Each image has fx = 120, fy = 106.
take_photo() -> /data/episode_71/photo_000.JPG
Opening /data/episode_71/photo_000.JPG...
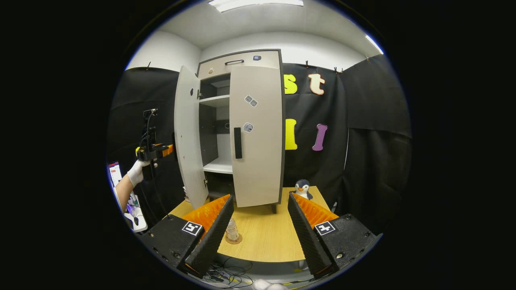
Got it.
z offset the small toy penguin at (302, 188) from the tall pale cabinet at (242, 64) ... 25.5 cm
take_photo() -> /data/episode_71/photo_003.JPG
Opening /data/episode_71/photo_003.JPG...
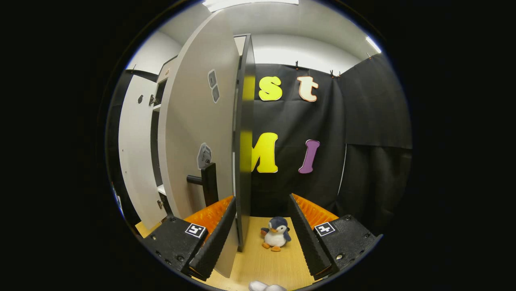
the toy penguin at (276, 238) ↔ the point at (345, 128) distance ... 104.0 cm
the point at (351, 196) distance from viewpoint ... 70.4 cm
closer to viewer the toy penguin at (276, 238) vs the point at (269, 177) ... the toy penguin at (276, 238)
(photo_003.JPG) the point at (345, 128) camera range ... 79.8 cm
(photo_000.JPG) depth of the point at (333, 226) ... 6.1 cm
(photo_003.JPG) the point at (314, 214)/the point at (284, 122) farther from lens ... the point at (284, 122)
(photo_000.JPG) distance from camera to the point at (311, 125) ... 103.2 cm
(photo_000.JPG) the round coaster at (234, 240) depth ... 44.7 cm
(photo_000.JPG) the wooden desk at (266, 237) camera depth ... 49.4 cm
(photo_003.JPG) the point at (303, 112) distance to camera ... 80.8 cm
